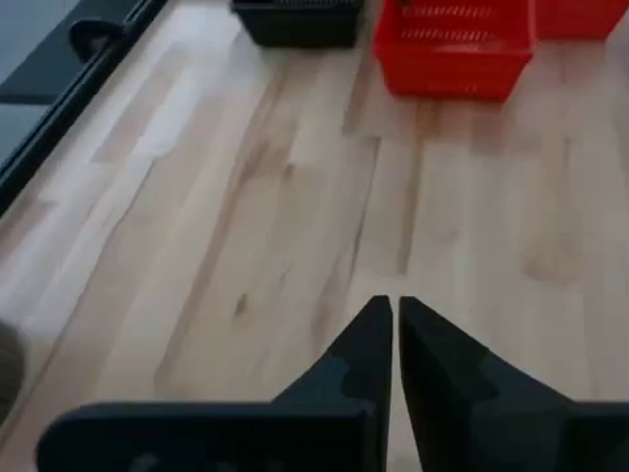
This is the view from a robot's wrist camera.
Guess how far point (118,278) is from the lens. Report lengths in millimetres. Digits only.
379
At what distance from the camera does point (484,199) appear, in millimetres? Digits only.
357
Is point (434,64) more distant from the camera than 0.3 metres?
Yes.
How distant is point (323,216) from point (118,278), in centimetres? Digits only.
18.3
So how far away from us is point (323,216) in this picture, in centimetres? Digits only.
37.8
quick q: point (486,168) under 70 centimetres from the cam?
Yes.
